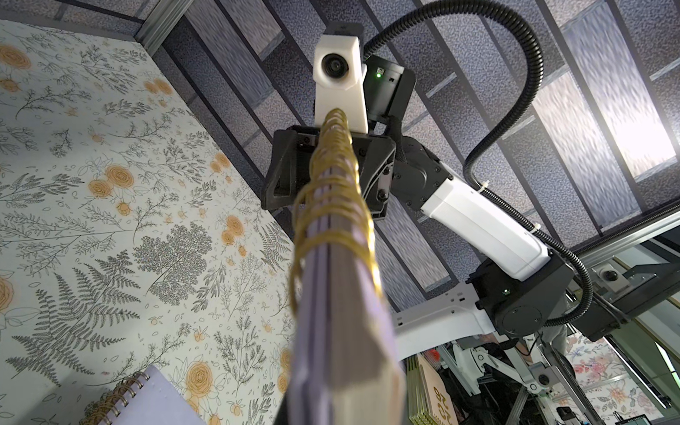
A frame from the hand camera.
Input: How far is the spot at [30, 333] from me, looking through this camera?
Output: Roughly 0.280 meters.
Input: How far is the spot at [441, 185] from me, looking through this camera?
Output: Roughly 0.335 meters.
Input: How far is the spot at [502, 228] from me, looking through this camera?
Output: Roughly 0.367 meters.
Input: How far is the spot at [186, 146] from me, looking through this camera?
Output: Roughly 0.600 meters.
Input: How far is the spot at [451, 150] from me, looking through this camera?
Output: Roughly 0.695 meters.
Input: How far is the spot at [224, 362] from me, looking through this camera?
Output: Roughly 0.439 meters.
